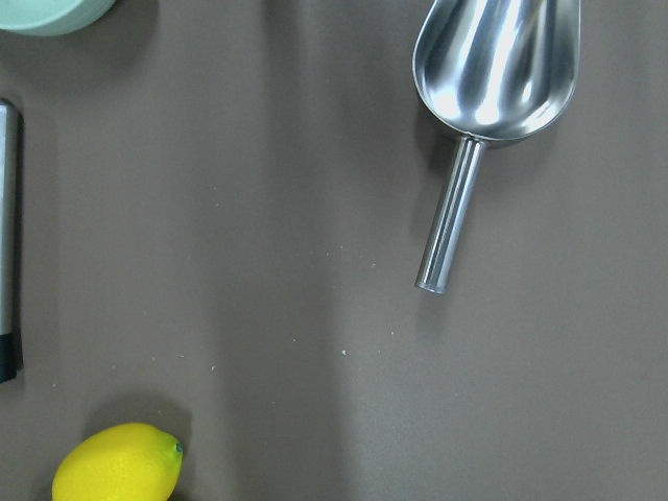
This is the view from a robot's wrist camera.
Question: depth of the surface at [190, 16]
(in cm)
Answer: 34.7 cm

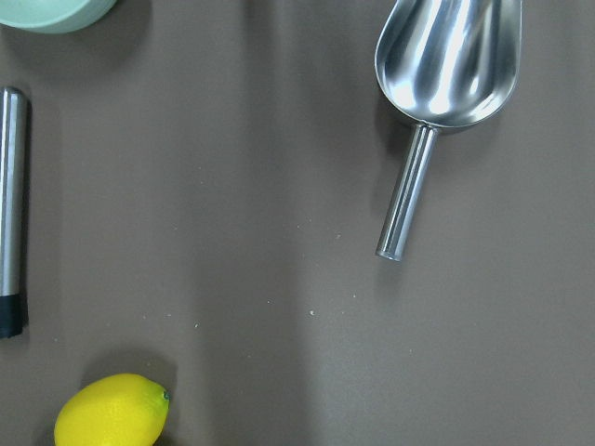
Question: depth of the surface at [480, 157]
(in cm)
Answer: 33.4 cm

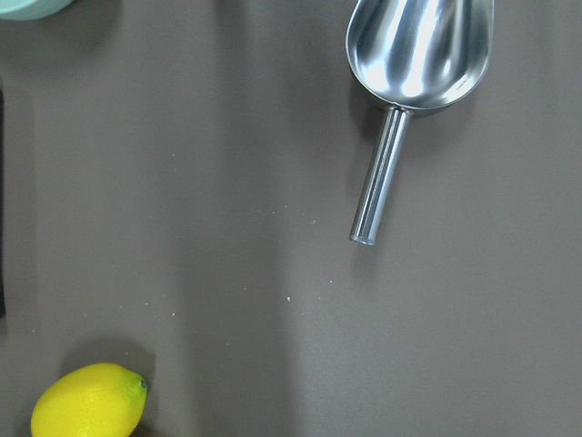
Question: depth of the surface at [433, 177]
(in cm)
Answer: 32.8 cm

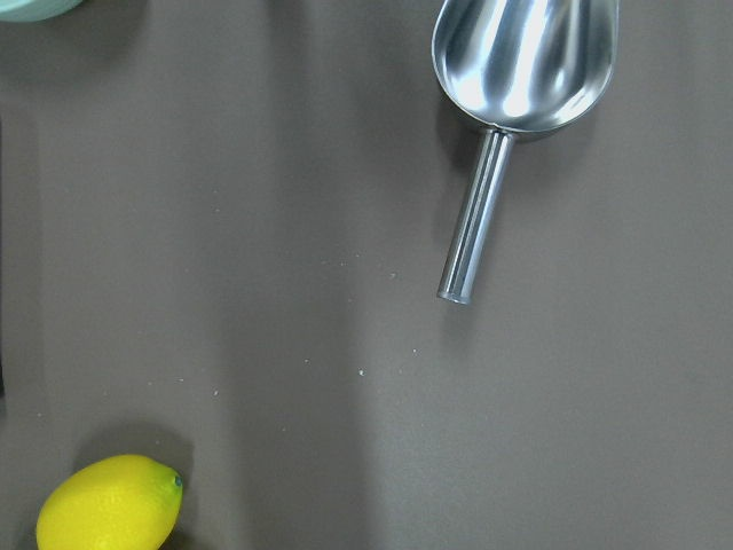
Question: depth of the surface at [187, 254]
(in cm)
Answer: 34.8 cm

